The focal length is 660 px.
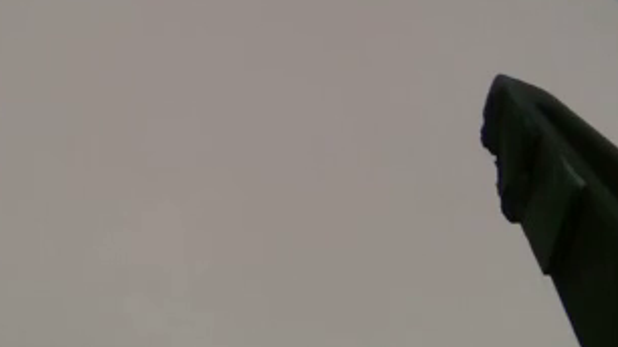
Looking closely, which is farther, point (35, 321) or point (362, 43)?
point (362, 43)

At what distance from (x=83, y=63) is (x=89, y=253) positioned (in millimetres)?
166

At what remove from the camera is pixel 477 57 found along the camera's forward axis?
0.510 metres

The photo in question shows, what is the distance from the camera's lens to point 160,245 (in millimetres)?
363

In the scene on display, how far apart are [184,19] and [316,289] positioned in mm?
252

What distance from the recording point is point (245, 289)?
0.354m

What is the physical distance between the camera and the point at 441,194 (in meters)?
0.414

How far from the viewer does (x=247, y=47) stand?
0.487 meters

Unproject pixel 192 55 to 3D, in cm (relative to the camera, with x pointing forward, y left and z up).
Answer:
(47.5, 8.6, 8.7)

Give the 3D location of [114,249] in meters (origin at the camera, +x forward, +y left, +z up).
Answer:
(0.357, 0.108, -0.043)

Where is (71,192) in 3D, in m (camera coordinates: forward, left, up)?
(0.377, 0.142, -0.012)

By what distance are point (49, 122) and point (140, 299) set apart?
0.148 meters

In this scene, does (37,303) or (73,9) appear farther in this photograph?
(73,9)

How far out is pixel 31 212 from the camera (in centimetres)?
36.5

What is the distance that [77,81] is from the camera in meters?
0.440

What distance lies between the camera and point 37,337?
31.8 cm

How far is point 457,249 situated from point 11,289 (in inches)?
9.62

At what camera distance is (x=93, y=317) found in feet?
1.081

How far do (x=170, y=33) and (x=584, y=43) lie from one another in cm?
31.8

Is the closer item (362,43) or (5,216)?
(5,216)

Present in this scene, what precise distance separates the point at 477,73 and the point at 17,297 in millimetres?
348
